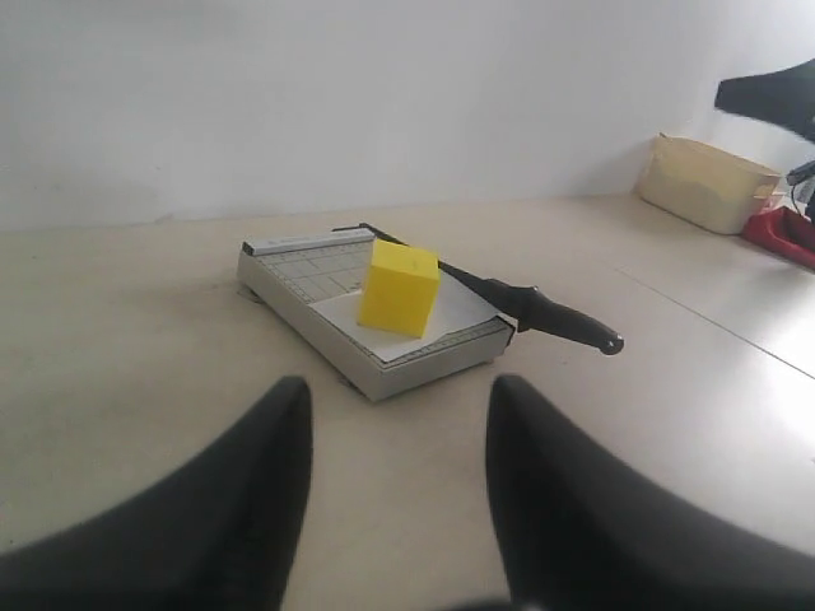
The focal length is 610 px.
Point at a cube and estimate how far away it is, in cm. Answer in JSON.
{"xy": [399, 289], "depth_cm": 52.5}
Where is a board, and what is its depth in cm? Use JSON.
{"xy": [306, 265], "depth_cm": 61.6}
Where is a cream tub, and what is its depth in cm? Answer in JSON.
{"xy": [707, 182], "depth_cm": 129.5}
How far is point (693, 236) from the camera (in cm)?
121.9
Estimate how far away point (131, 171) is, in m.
0.652
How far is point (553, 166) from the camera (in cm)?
117.5
